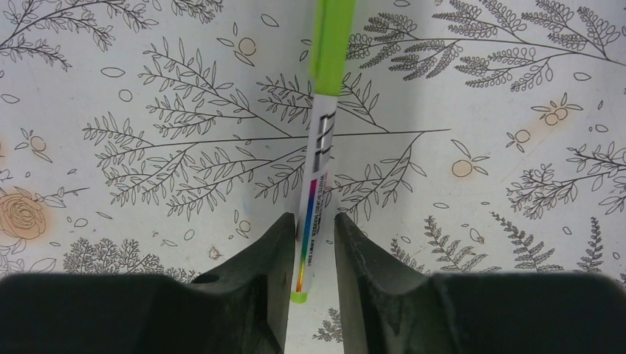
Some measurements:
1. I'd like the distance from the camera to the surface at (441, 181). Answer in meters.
0.143 m
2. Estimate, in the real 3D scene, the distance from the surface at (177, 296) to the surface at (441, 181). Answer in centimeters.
13.0 cm
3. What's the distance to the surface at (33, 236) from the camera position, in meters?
0.172 m
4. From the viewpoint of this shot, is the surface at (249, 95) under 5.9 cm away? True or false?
false
